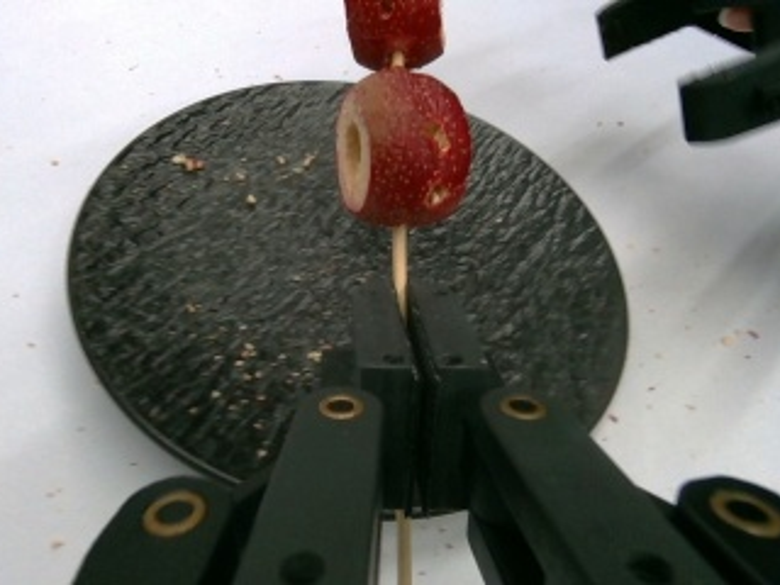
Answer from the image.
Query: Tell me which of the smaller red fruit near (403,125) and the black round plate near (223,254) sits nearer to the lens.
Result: Going with the smaller red fruit.
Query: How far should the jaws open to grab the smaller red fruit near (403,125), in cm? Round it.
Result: The smaller red fruit near (403,125): about 2cm.
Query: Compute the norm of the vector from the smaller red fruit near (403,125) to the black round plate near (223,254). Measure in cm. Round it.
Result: My estimate is 14cm.
